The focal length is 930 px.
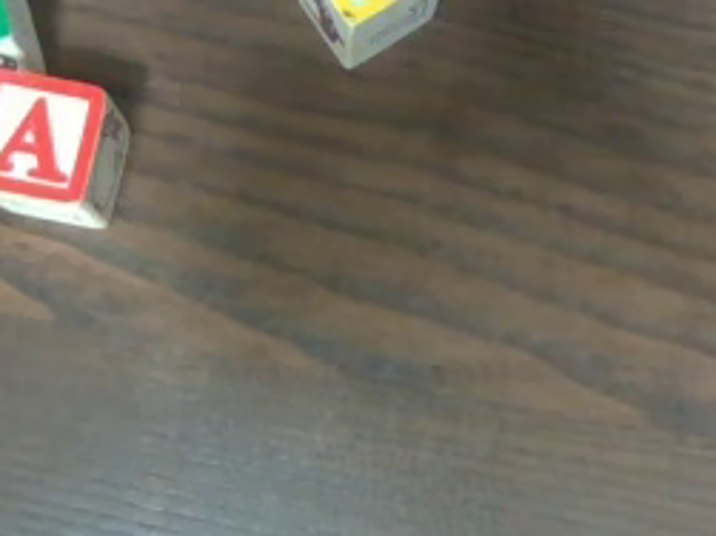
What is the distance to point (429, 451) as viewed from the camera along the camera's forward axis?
0.805 feet

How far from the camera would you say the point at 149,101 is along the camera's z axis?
25.7cm

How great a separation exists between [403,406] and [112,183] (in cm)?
9.7

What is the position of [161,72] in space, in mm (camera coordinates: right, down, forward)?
(-55, -54, 258)

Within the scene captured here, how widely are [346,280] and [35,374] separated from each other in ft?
0.287

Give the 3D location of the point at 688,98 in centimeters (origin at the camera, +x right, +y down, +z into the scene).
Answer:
(9.1, -4.6, 26.2)

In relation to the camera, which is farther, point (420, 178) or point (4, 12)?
point (420, 178)

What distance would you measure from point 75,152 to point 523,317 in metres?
0.123

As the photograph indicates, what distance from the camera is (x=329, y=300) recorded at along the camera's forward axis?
25.1 centimetres

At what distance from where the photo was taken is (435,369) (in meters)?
0.249

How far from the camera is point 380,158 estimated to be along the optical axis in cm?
25.7

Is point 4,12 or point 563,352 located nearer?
point 4,12

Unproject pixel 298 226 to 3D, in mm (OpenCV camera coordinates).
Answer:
(-16, -11, 253)

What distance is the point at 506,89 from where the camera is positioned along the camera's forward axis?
0.261 m

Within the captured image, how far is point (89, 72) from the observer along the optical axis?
25.8 centimetres

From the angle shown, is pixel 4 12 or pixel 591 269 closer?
pixel 4 12

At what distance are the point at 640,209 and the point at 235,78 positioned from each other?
0.117m

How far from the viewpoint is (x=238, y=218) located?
0.253 metres

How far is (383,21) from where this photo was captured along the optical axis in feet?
0.787

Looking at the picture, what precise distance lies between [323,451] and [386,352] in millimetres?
32

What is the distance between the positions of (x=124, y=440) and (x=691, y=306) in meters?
0.157
